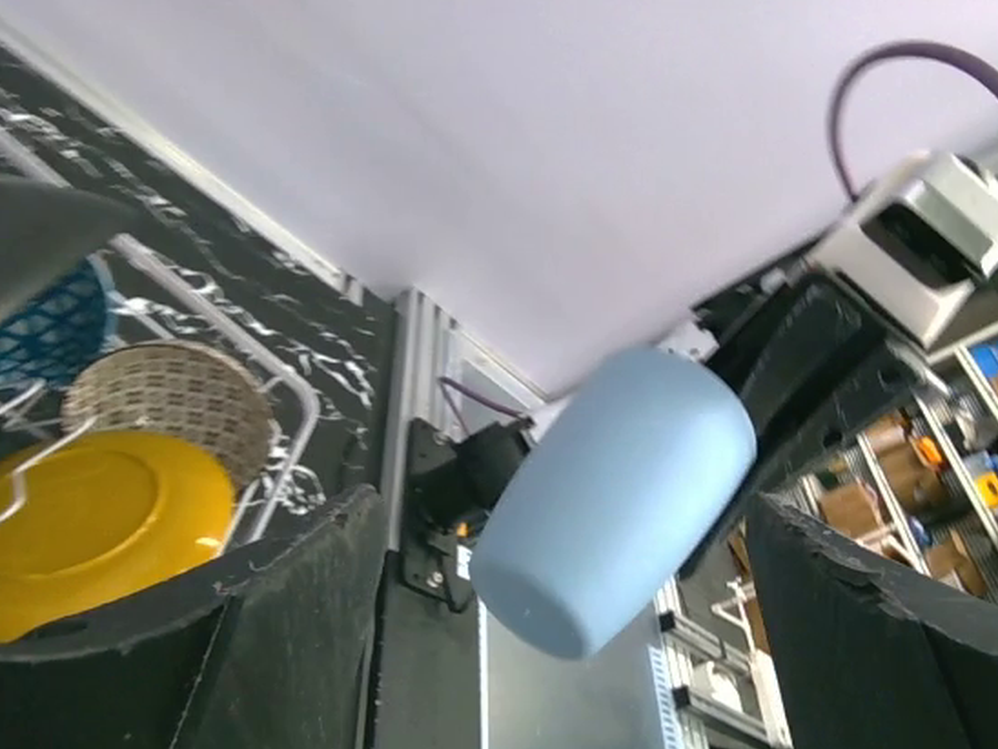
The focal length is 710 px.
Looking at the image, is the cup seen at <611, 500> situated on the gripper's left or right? right
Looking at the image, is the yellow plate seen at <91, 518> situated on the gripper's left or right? left
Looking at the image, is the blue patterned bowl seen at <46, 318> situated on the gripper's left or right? left
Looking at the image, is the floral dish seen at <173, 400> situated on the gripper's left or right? left
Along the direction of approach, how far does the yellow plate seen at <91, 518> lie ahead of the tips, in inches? about 4.1 inches
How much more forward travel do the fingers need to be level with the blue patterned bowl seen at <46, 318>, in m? about 0.225 metres
